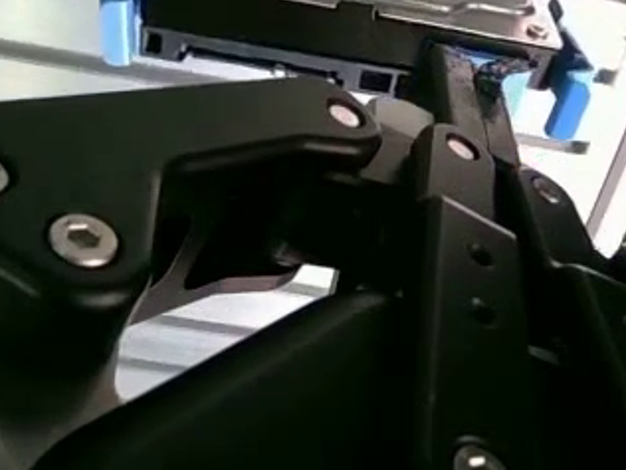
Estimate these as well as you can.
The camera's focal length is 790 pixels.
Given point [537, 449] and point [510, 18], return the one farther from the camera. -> point [510, 18]
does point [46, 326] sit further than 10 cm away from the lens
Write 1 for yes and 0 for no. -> 0
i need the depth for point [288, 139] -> 10.4 cm
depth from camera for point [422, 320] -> 8.2 cm
